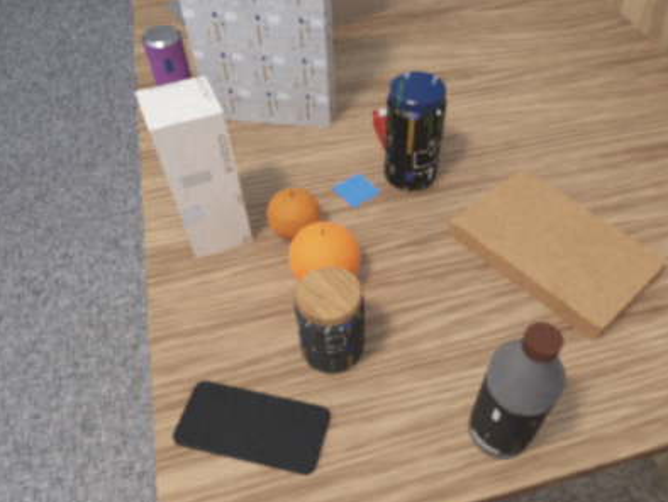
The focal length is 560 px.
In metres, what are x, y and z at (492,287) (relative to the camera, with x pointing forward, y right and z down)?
(0.675, 0.195, 0.045)

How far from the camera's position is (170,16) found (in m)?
1.12

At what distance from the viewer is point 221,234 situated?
0.71m

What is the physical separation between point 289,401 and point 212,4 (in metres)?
0.52

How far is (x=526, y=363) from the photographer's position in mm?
435

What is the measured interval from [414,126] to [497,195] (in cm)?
14.7

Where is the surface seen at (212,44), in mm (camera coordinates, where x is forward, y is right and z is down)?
(809, -165, -283)

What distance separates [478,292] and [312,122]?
0.38 m

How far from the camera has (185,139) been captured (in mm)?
594

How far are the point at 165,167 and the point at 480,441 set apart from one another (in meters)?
0.43

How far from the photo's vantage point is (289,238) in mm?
711

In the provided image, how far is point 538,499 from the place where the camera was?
118.5cm

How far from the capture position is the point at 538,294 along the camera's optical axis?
652mm

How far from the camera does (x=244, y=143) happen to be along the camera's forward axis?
0.87 meters
